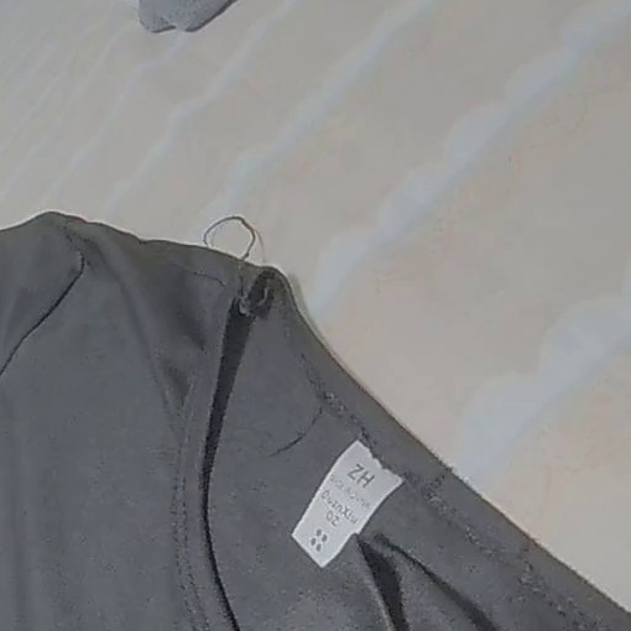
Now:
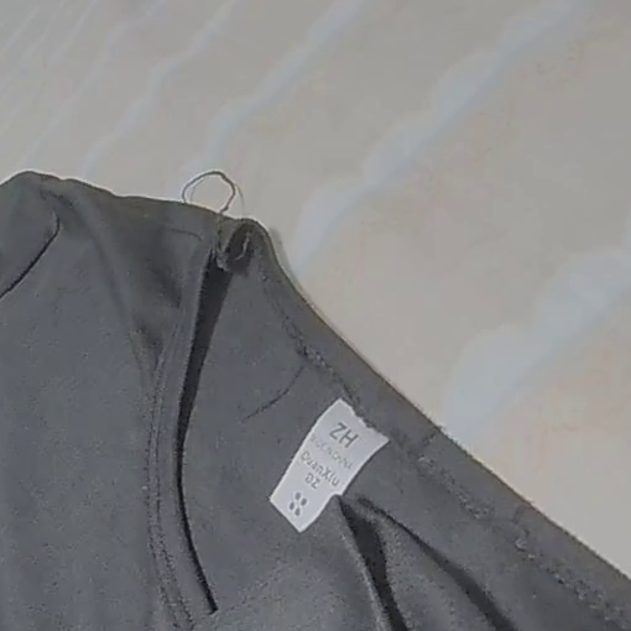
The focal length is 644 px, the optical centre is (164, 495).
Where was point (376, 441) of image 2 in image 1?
[392, 481]
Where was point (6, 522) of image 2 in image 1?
[38, 553]
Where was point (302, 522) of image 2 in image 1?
[323, 558]
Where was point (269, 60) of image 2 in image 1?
[285, 106]
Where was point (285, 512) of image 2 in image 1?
[306, 548]
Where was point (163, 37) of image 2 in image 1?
[181, 80]
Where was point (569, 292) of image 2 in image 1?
[571, 341]
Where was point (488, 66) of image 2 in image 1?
[494, 117]
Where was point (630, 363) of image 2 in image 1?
[627, 408]
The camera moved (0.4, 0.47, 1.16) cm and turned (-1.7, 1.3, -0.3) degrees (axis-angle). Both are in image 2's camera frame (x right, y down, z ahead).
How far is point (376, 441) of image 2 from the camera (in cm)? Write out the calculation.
Same point in image 1: (392, 481)
Lens distortion: too large to triangulate
Depth ≈ 14.8 cm
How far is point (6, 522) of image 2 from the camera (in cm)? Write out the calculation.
Same point in image 1: (38, 553)
Lens distortion: small
Corrected for the turn = (38, 553) rotated by (1.7, -1.3, 0.3) degrees = (23, 533)
Disparity in x = 23 - 6 = 17 px
Pixels from centre = 23 - 164 = -141 px
Depth = (focal length * move right - pixels from centre * move ahead) / disparity = (644 * 0.4 - (-141) * 1.16) / 17 = (257.6 - (-163.56)) / 17 = 421.16 / 17 = 24.8 cm
